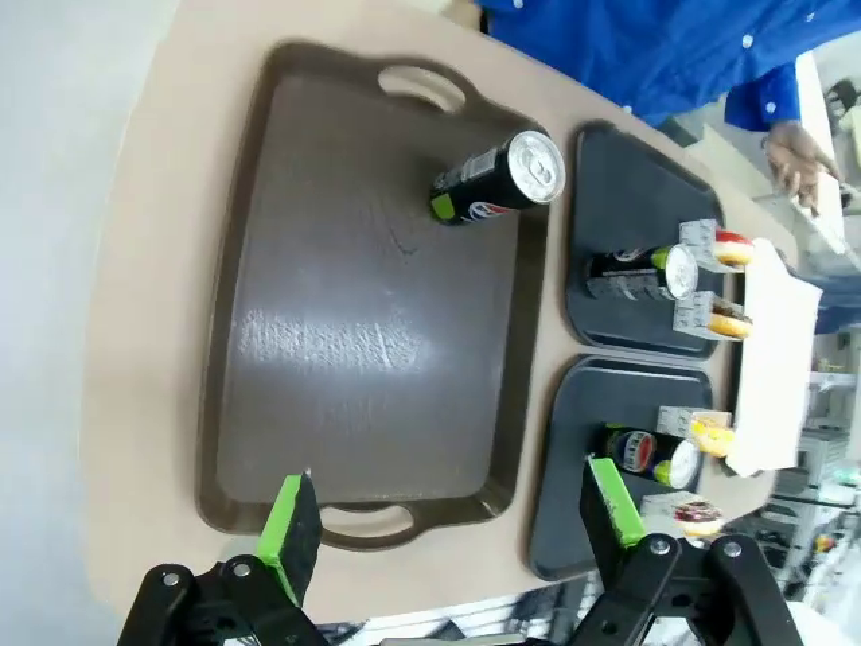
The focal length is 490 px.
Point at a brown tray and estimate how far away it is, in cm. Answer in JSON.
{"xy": [371, 342], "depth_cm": 39.5}
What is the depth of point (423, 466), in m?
0.422
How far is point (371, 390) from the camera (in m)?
0.396
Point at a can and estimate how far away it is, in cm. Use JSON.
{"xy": [518, 175], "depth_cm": 31.6}
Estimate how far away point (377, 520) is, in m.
0.398
